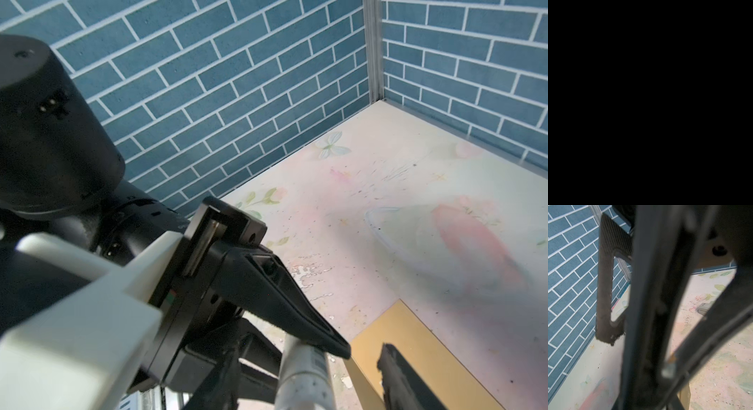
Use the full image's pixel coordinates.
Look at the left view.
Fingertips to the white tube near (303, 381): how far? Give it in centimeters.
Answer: 0.7cm
